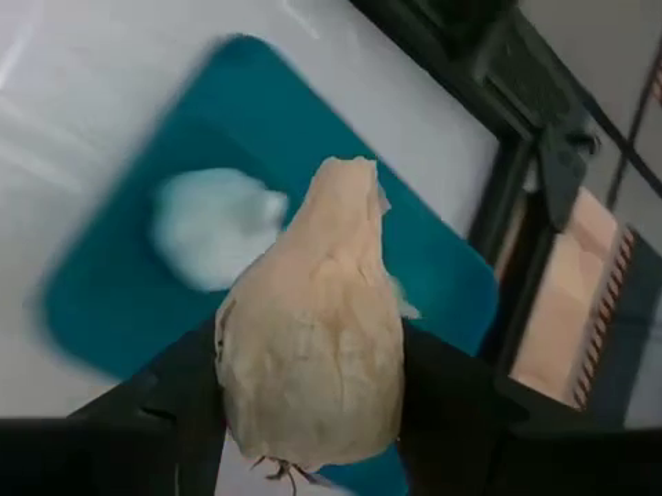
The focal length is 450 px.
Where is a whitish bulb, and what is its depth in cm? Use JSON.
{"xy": [219, 225], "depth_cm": 17.8}
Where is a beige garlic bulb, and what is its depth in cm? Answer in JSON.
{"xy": [312, 331], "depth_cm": 8.0}
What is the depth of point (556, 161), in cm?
31.5
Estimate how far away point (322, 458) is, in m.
0.080
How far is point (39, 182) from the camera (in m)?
0.186
